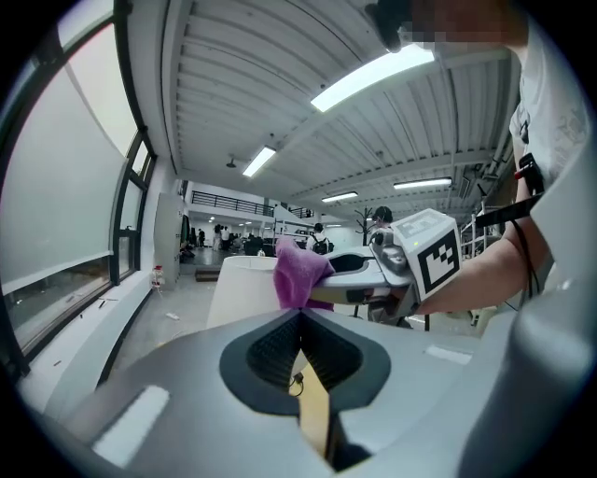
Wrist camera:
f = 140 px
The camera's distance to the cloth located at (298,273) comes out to 0.5 feet.
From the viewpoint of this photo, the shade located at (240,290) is 0.6 feet away.
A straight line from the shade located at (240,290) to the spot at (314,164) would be 10.7 feet long.
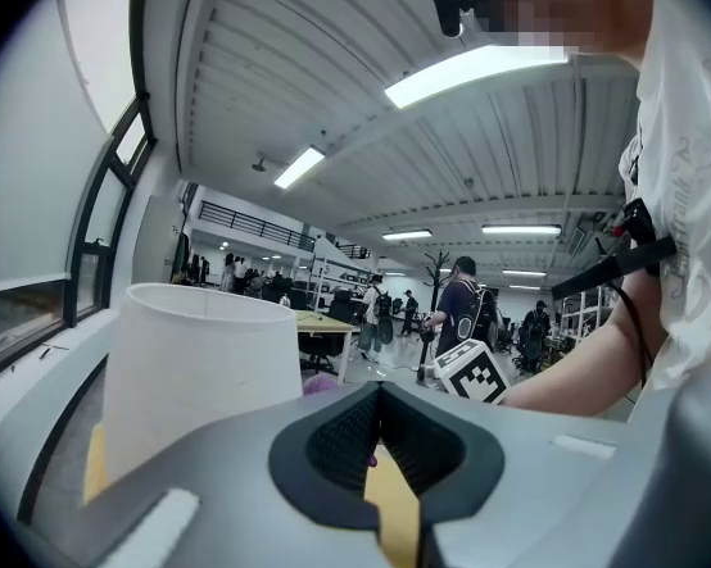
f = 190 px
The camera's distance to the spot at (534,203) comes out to 6.3 feet.
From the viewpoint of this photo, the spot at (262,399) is 0.4 feet away.
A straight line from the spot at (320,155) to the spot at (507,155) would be 6.7 feet long.
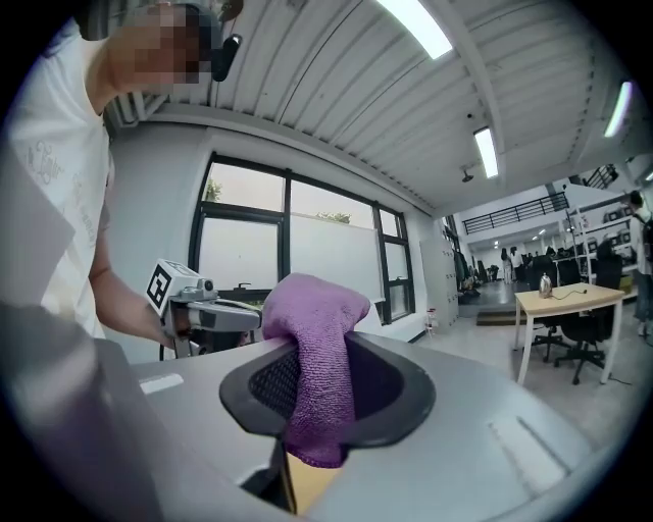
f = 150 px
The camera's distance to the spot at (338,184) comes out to 7.2 feet.
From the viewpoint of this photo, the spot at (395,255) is 9.2 feet away.
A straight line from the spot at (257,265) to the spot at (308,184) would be 4.2 feet long.
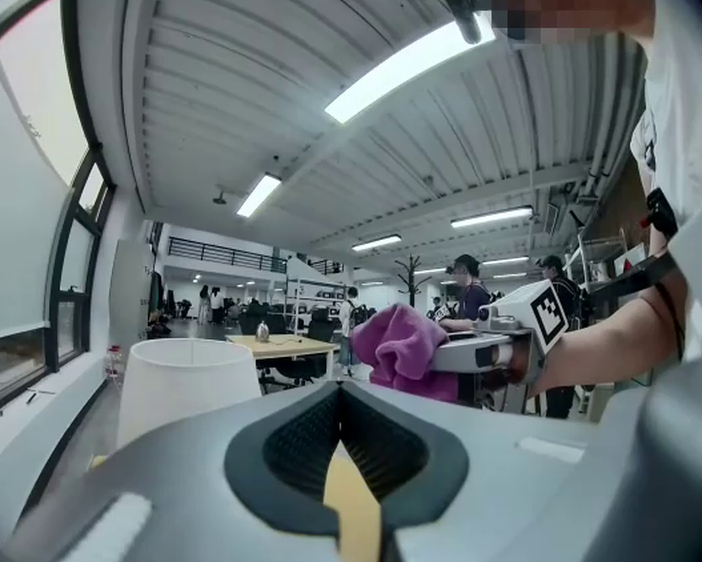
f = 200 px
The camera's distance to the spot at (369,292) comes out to 18.3 feet.
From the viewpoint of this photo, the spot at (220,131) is 5.1 feet away.
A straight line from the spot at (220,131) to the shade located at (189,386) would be 8.2 feet long.
